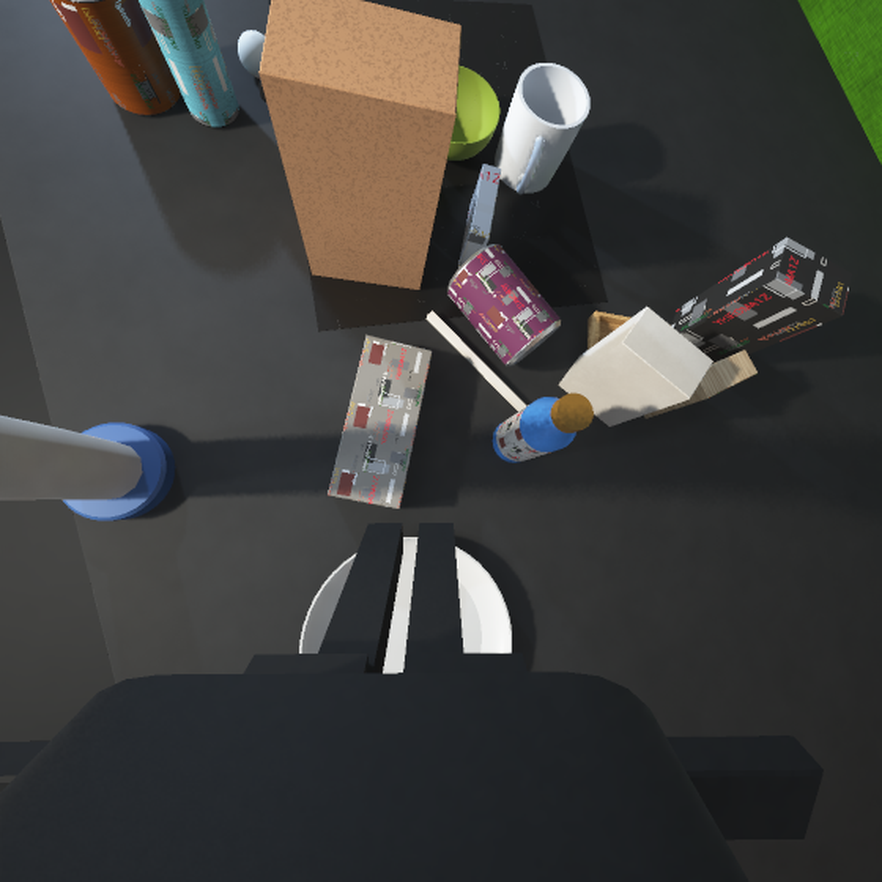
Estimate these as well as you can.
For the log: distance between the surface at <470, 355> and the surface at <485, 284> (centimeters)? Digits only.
7.9
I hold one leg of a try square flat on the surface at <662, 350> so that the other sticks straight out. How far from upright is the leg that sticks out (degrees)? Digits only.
0
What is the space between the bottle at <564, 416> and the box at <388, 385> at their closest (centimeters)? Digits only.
8.8
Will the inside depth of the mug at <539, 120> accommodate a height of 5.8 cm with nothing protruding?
yes
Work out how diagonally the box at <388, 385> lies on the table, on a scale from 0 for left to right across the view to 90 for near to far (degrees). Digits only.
79
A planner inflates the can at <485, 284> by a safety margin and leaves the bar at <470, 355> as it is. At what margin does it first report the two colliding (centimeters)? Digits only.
1.5
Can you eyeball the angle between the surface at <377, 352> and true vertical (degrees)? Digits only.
90
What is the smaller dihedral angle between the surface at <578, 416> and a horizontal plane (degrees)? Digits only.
0
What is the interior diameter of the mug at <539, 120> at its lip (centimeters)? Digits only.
7.3
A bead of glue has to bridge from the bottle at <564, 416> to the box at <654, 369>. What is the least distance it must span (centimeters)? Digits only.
6.5
